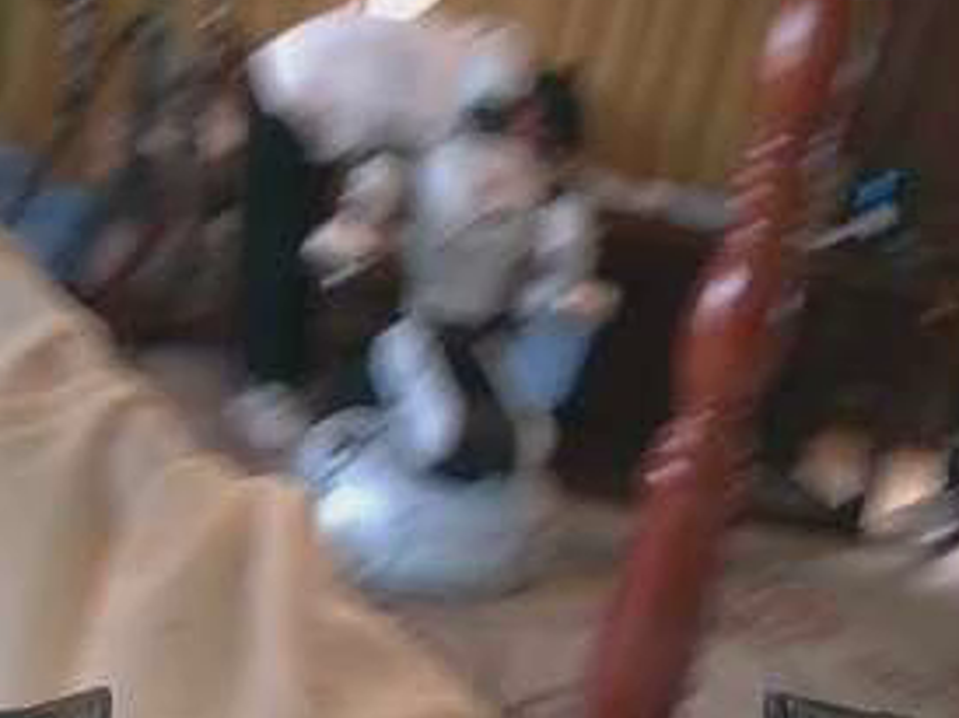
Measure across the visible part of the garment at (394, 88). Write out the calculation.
Physical size ≈ 30.3 cm
Opposite edges: (385, 19), (402, 147)
Size in pixels = √((402 − 385)² + (147 − 19)²) = 129 px
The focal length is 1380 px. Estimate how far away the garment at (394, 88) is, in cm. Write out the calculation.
Depth = focal length × physical size / size in pixels = 1380 × 30.3 / 129 = 324.1 cm
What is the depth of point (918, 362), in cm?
397.4
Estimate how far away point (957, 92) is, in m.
4.955
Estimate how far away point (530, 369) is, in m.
3.211
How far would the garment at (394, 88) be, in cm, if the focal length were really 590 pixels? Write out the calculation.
Depth = focal length × physical size / size in pixels = 590 × 30.3 / 129 = 138.6 cm
